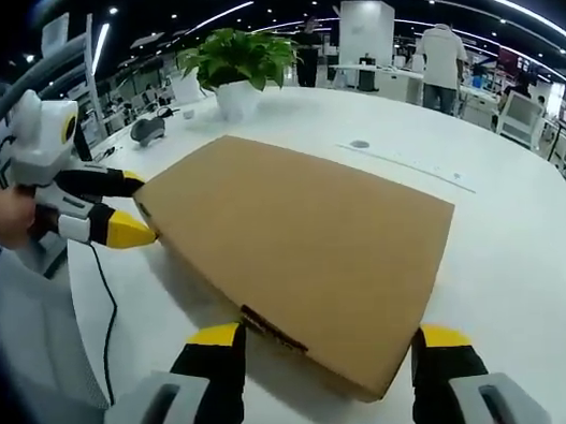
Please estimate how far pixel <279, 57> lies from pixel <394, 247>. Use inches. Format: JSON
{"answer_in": 26}
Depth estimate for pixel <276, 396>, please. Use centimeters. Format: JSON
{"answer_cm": 14}
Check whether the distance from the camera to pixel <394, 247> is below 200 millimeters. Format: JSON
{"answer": true}
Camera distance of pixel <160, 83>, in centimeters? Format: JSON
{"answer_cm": 543}
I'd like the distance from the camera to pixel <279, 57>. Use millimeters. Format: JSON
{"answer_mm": 571}
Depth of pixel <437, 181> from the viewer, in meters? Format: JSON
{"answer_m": 0.33}
